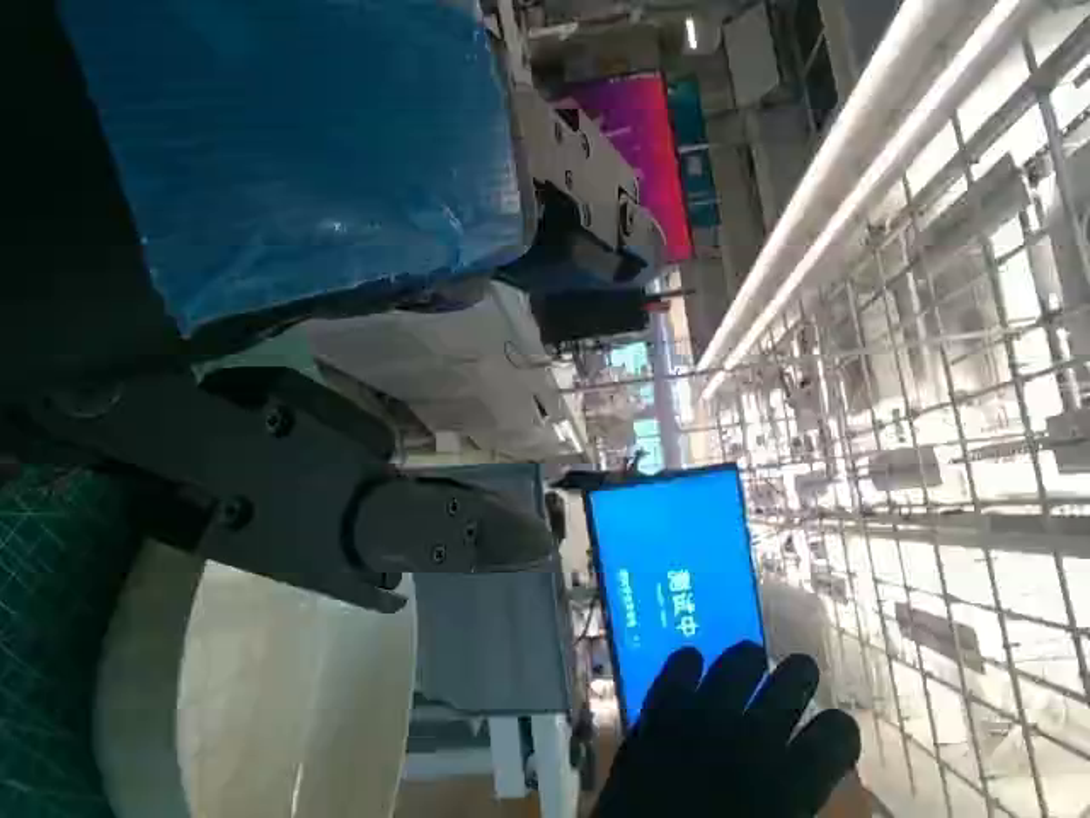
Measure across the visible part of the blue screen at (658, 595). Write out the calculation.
Physical size: about 33.7 cm
Opposite edges: (603, 604), (757, 579)
Size in the image = sqrt((757 - 603)^2 + (604 - 579)^2) = 156 px
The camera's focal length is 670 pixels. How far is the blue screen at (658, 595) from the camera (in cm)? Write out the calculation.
Depth = focal length * physical size / size in the image = 670 * 33.7 / 156 = 144.7 cm
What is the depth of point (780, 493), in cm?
550.3
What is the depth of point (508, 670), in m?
1.142
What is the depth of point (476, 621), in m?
1.185
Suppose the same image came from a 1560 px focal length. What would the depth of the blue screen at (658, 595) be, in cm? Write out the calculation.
Depth = focal length * physical size / size in the image = 1560 * 33.7 / 156 = 337.0 cm
